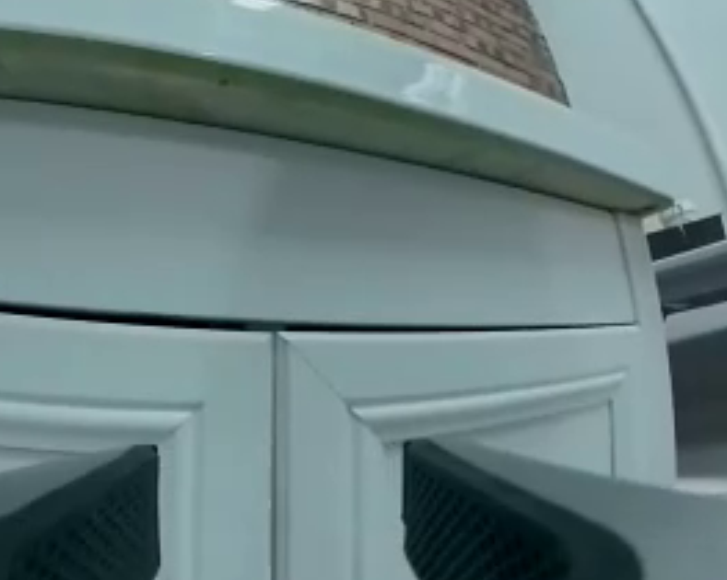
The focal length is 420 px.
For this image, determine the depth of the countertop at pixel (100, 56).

11.7 cm.

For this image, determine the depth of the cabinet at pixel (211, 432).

15.1 cm.

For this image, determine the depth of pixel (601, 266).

30.7 cm.

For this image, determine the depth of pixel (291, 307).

17.7 cm.

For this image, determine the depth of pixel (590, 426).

27.3 cm.

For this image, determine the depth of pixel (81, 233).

13.5 cm.

